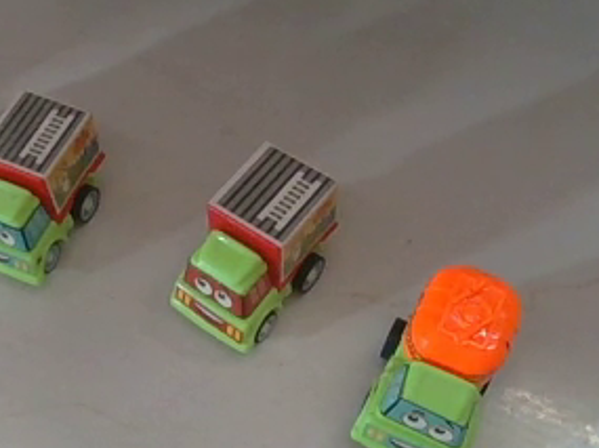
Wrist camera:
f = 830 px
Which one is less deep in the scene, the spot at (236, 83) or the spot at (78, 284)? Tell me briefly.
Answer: The spot at (78, 284) is nearer the lens.
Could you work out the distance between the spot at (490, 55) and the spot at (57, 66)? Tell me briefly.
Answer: My estimate is 16.1 cm.
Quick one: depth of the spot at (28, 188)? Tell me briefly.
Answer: I'd say 24.3 cm.
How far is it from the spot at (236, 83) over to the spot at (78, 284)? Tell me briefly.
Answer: Estimated: 10.0 cm.
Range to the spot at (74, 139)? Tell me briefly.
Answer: About 24.8 cm.
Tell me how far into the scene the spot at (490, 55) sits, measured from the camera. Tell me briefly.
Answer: About 32.2 cm.
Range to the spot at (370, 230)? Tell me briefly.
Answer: The depth is 27.4 cm.
